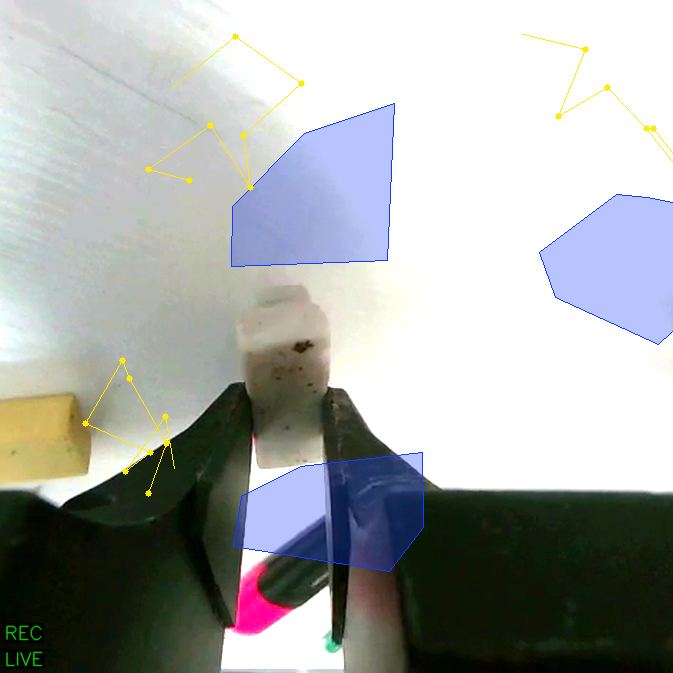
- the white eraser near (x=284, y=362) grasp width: 19 millimetres
